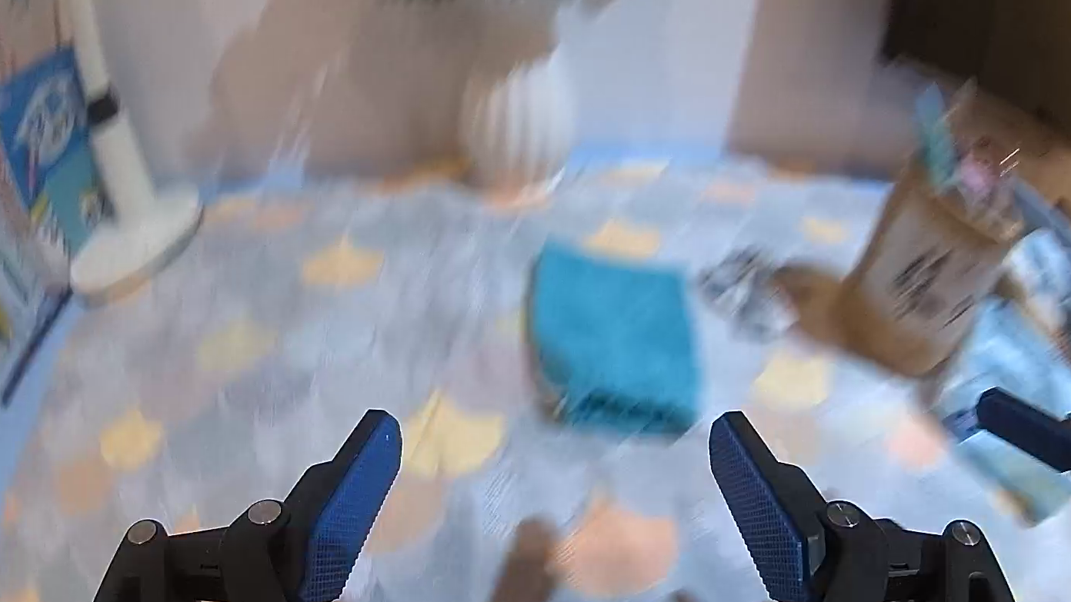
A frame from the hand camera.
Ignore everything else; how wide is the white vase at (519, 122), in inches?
3.5
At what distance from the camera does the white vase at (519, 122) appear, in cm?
32.1
